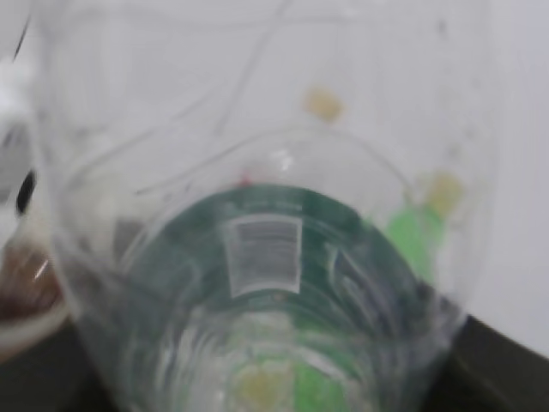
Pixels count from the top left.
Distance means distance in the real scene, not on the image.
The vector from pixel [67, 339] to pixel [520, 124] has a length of 0.341 metres.
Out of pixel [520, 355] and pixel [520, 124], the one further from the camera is pixel [520, 124].
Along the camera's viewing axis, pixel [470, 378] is 0.061 metres out.
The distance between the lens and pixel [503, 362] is 0.066 metres.
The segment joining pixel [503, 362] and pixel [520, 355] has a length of 0.005 metres.
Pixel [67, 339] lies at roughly 0.076 metres from the camera.
